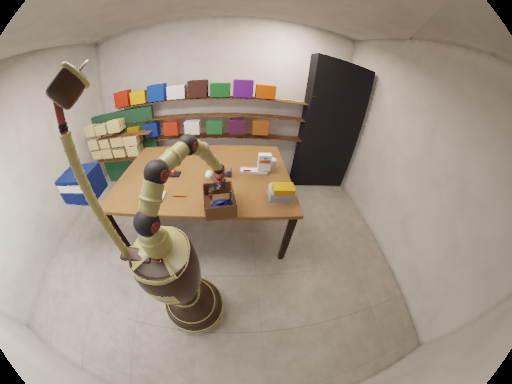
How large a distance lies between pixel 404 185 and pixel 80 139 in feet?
16.039

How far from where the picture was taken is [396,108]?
1.663m

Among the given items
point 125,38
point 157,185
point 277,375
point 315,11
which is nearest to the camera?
point 157,185

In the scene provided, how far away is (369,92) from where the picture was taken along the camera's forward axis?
79.20 inches

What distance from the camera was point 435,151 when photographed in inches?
46.42

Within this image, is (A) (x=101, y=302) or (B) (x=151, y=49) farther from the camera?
(B) (x=151, y=49)

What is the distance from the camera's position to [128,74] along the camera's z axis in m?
2.168

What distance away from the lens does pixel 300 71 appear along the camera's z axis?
2.524 metres

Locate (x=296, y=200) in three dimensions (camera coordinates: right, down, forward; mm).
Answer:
(358, 75, 1571)

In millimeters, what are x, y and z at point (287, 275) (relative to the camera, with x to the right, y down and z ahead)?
(333, 882, 1751)

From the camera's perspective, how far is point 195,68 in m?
2.362

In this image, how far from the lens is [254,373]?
951 mm

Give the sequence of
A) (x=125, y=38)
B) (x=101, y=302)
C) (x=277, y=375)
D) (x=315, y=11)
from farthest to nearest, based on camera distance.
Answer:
(x=125, y=38), (x=315, y=11), (x=101, y=302), (x=277, y=375)

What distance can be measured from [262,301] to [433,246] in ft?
6.193

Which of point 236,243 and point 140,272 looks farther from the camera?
point 236,243

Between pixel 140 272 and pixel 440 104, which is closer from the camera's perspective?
pixel 140 272

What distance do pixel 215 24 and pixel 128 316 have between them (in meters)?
3.951

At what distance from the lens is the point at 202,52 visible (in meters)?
2.201

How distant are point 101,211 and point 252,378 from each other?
63.30 inches

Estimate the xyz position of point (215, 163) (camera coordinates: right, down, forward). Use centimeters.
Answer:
(-25.0, -17.6, 108.6)

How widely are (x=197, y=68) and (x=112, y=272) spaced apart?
3.150m

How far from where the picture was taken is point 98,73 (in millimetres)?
1951

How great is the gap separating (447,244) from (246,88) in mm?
2912
